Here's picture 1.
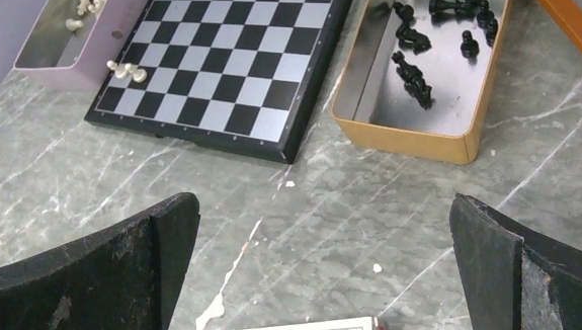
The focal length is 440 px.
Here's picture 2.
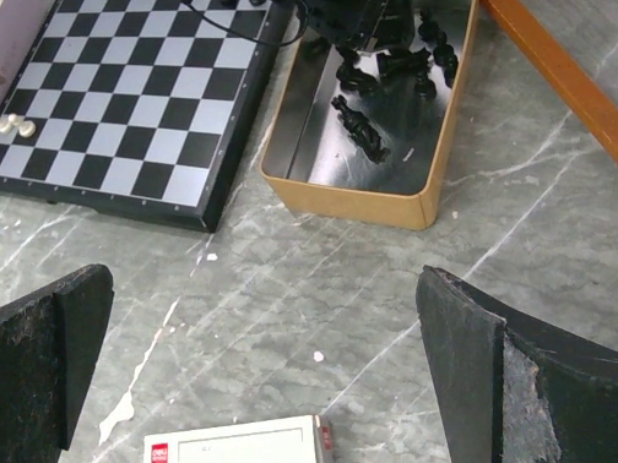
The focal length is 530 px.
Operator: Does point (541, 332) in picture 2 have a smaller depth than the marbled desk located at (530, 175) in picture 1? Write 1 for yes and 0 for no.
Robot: 1
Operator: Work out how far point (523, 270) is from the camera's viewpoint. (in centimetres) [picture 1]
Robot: 8.6cm
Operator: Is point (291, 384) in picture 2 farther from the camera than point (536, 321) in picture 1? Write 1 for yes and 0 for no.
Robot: 1
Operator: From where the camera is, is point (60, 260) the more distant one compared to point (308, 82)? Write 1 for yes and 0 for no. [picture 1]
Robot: 0
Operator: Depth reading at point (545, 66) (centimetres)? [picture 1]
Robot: 34.5cm
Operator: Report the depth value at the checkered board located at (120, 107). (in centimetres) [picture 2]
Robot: 46.6cm
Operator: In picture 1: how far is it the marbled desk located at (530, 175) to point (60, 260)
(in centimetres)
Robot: 32.3cm
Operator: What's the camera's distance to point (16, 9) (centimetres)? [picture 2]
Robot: 54.1cm
